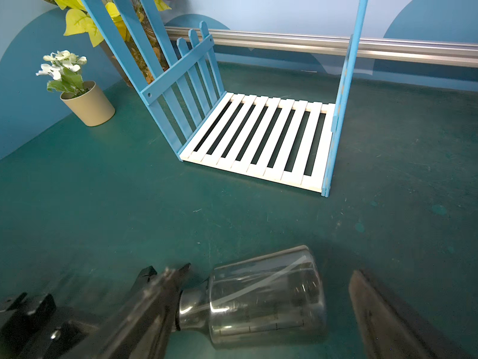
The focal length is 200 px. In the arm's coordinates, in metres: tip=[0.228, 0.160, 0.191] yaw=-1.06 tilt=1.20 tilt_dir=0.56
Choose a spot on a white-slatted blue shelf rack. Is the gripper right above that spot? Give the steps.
White-slatted blue shelf rack: pixel (223, 142)
Going straight down, the gripper lands at: (277, 322)
Error right in the picture ~ -0.101 m
Error up in the picture ~ 0.292 m
Picture right, in the arm's axes = (cos(yaw), sin(yaw)) = (cos(-1.06), sin(-1.06)) = (0.489, -0.872)
Picture up, in the arm's axes = (-sin(yaw), cos(yaw)) = (0.872, 0.489)
Move = error right * picture right + error up * picture up = -0.101 * (0.489, -0.872) + 0.292 * (0.872, 0.489) = (0.205, 0.231) m
Target = tip + move = (0.228, 0.160) + (0.205, 0.231) = (0.433, 0.391) m
Distance to move = sqrt(0.205**2 + 0.231**2) = 0.309 m
Lined up (within 0.02 m)? 0.309 >= 0.02, so no
